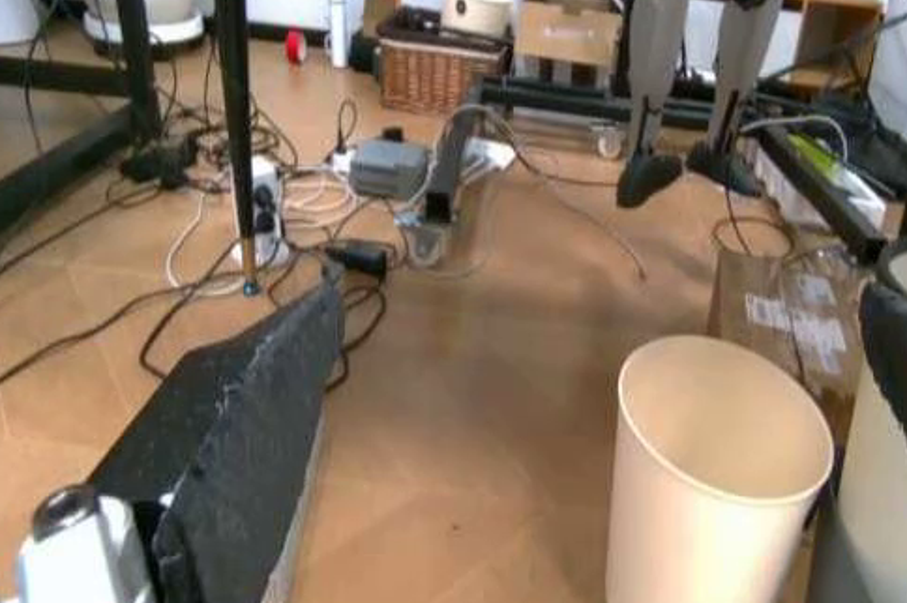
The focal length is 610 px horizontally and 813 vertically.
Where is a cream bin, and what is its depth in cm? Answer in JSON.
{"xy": [711, 500], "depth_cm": 55.5}
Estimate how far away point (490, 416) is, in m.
1.016
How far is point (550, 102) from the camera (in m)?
1.923
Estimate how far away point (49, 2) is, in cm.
251.0
